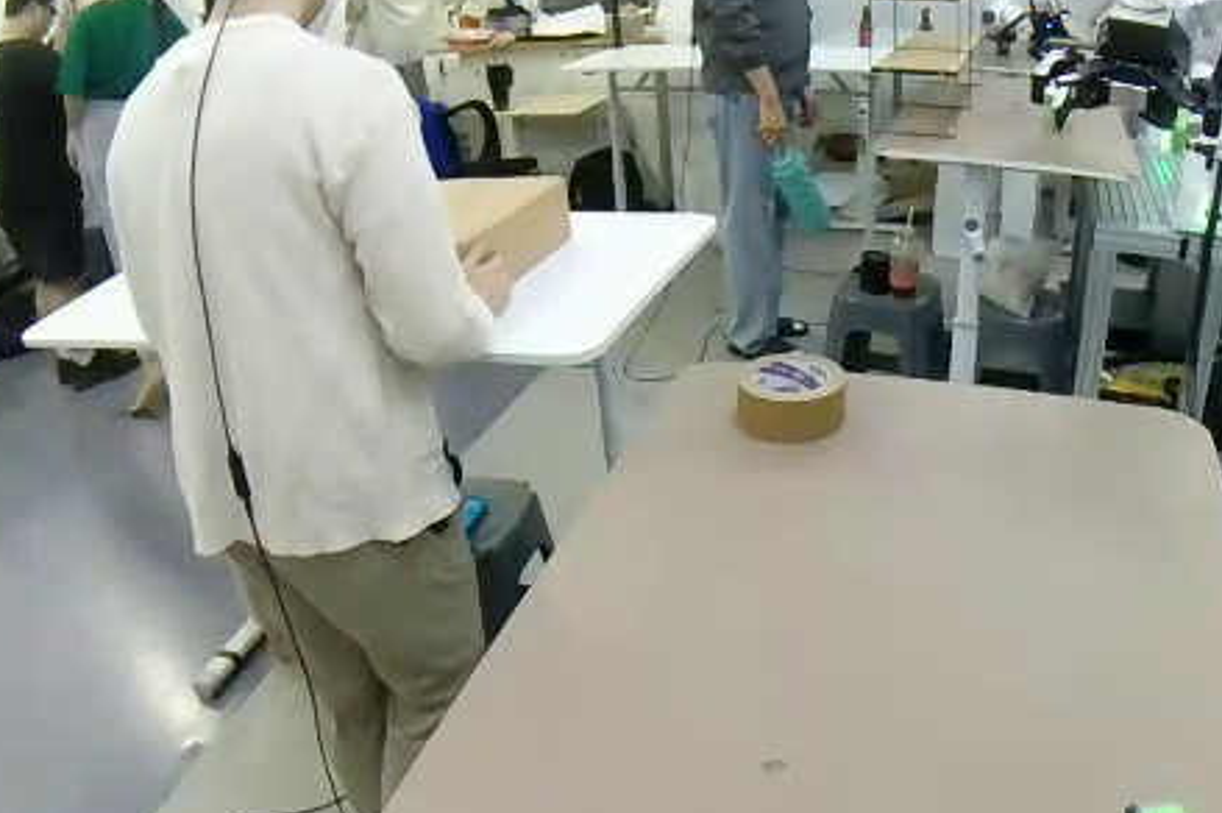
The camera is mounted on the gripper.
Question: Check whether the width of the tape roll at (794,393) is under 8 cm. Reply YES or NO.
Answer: NO

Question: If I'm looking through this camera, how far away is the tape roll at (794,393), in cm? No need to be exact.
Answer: Around 98 cm

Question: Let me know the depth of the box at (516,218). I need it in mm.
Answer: Around 1371 mm

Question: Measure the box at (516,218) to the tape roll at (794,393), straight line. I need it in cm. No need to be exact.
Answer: Around 63 cm

